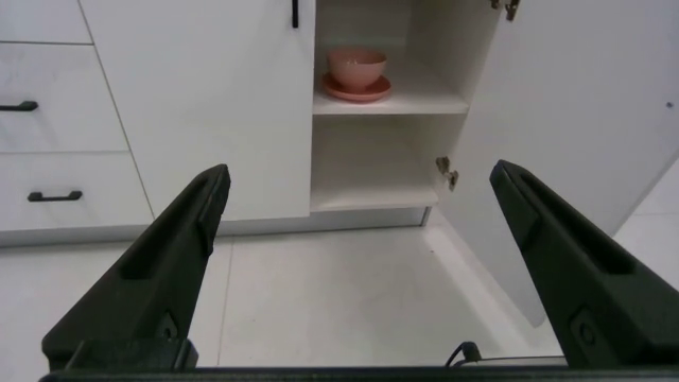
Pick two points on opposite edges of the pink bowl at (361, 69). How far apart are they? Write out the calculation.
True size ≈ 12.8 cm
Edge pixels: (329, 69), (383, 69)
Size in the image = 383 − 329 = 54 px
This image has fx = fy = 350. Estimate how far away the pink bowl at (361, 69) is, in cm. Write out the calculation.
Distance from the camera = focal length × true size ÷ size in the image = 350 × 12.8 ÷ 54 = 83.0 cm
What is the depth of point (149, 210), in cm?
85.4
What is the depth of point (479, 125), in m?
0.813
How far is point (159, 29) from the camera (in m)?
0.623
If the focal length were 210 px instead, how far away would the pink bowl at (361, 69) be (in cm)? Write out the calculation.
Distance from the camera = focal length × true size ÷ size in the image = 210 × 12.8 ÷ 54 = 49.8 cm
